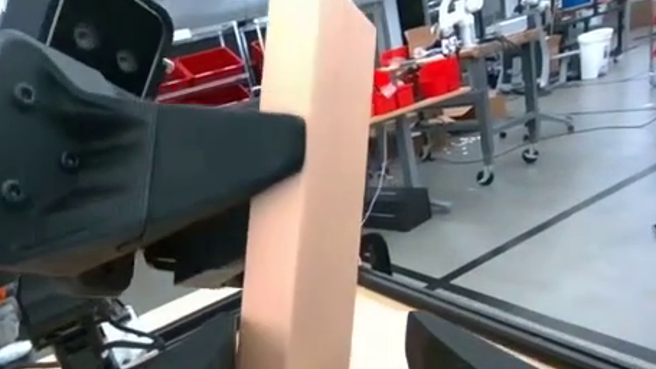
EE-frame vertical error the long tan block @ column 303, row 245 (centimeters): up: 2.1
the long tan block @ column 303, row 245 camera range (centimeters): 10.1
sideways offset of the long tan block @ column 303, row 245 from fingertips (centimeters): left: 0.4
